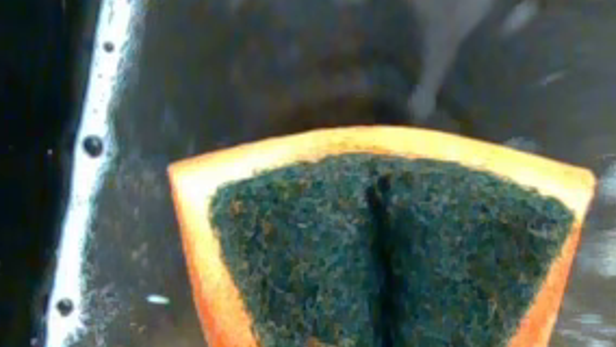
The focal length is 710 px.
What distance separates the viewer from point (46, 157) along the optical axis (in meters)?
0.146

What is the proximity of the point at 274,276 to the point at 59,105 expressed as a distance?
75 millimetres

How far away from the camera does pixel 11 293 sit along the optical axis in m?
0.141

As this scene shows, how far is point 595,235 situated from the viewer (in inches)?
5.96

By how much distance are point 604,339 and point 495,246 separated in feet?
0.252

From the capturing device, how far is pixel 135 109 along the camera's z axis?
0.500ft

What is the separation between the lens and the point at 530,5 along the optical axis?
0.497 ft

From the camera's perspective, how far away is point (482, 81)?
0.152 m

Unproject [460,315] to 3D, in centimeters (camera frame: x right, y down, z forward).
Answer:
(2.0, 1.9, 9.0)

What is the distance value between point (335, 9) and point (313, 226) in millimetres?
72

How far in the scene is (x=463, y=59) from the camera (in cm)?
15.2

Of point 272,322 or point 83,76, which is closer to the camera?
point 272,322

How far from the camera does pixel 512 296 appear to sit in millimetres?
91

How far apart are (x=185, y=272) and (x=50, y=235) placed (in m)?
0.028

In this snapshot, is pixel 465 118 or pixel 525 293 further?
pixel 465 118

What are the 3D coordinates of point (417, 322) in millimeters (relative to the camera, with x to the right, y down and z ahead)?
(14, 19, 90)

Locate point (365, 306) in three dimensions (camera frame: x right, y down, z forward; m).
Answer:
(0.008, 0.017, 0.090)

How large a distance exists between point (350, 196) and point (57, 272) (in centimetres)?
8.2

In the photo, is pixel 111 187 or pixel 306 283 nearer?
pixel 306 283

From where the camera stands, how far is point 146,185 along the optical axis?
152 mm

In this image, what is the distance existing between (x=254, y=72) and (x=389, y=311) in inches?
3.01
